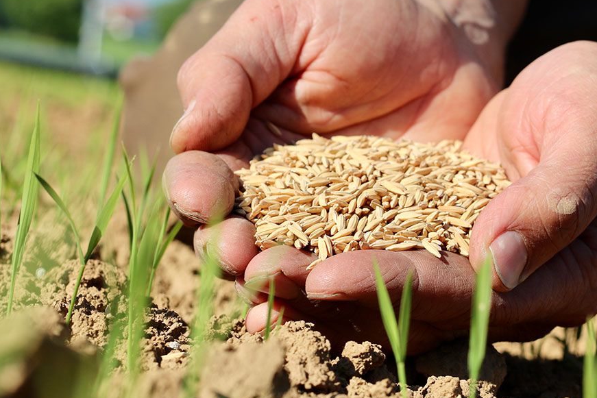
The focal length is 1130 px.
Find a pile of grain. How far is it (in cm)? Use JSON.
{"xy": [368, 194], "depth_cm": 46.9}
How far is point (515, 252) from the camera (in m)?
0.41
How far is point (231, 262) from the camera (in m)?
0.43
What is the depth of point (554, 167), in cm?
42.9
